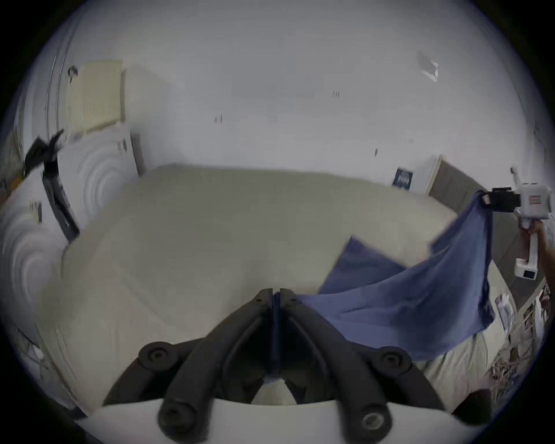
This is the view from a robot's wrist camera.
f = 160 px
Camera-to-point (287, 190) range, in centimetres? 68.2cm
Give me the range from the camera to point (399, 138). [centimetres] 78.9cm
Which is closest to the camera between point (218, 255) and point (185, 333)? Point (185, 333)
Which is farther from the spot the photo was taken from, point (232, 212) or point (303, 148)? Point (303, 148)
